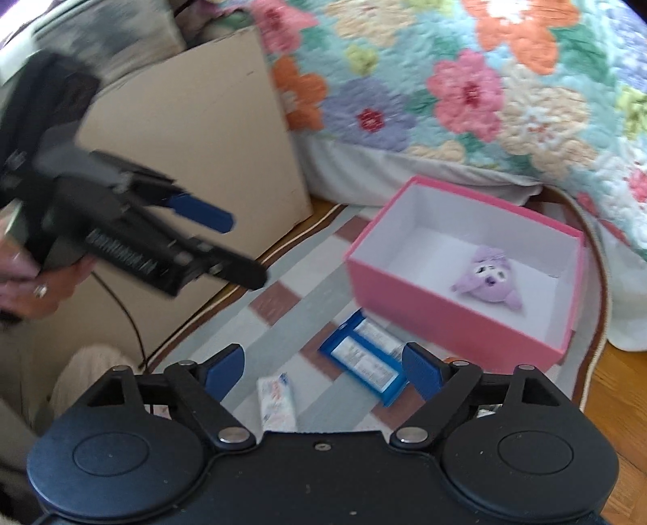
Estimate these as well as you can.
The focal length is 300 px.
(1) does the camera sit more than 20 inches from the cardboard box at (193,154)
Solution: No
(2) What's the distance from my viewpoint to the surface at (440,124)?
Solution: Roughly 16.9 inches.
(3) Find the blue snack pack and give the pixel.
Solution: (364,358)
(4) How far apart, point to point, are the surface at (157,399) and the surface at (415,178)?
Solution: Close to 18.2 inches.
